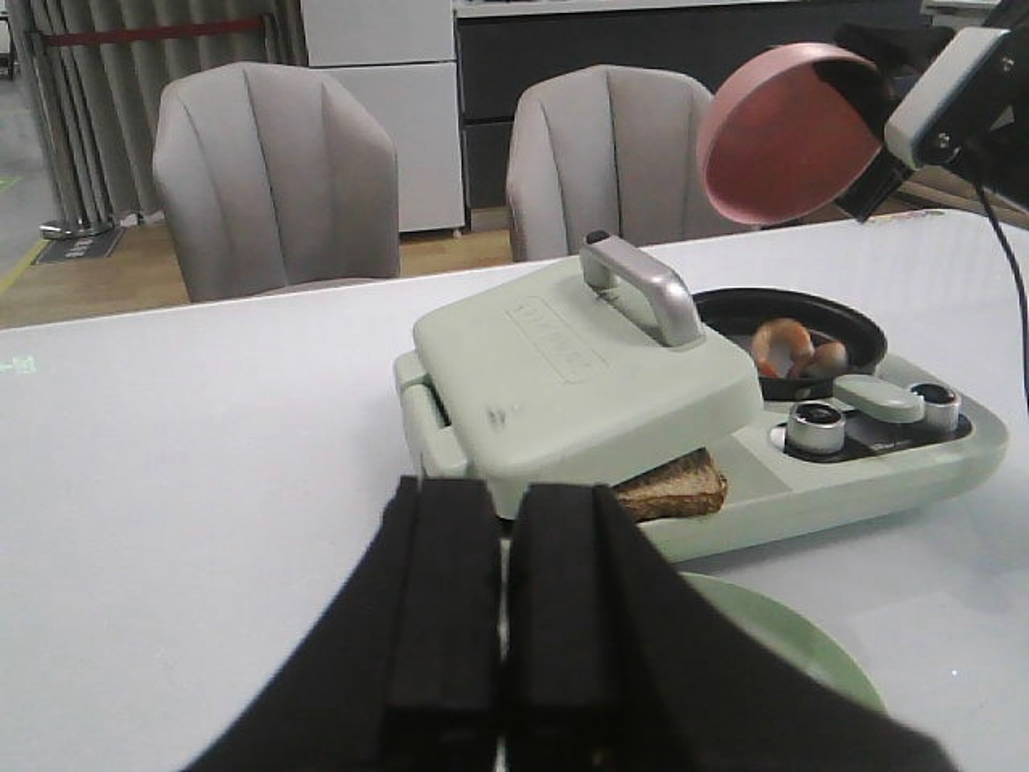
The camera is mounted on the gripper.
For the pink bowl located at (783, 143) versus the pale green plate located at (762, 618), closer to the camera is the pale green plate.
